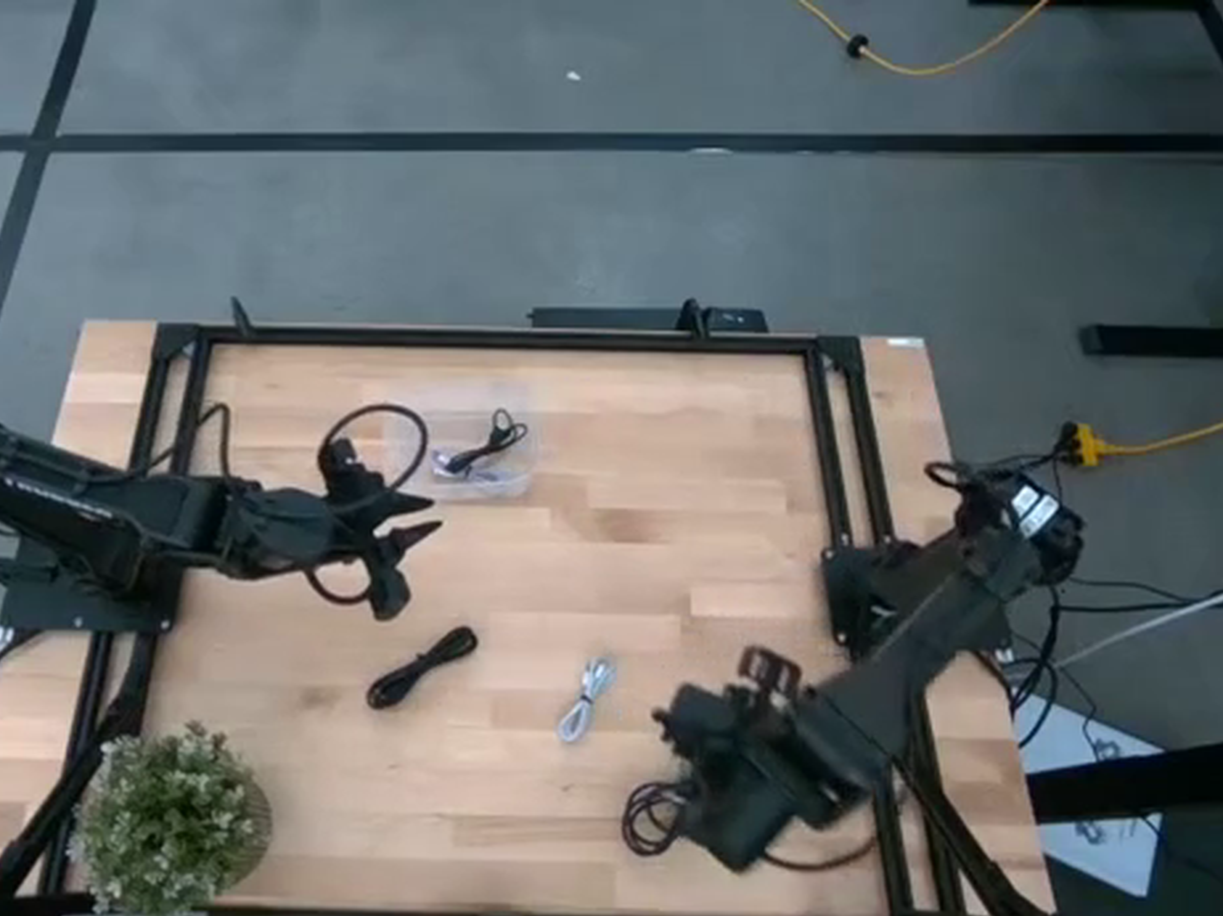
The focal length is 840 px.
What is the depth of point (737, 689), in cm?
78.7
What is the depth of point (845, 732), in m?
0.581
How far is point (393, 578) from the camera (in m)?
0.782
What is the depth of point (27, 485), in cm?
69.0
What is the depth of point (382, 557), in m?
0.796
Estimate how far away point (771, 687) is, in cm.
76.5
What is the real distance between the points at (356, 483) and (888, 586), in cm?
57.0
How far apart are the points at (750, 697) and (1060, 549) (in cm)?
27.8
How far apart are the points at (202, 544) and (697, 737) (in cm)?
45.6
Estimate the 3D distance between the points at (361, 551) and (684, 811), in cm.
37.4
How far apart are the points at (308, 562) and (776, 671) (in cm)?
44.1
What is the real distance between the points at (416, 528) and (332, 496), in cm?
10.2
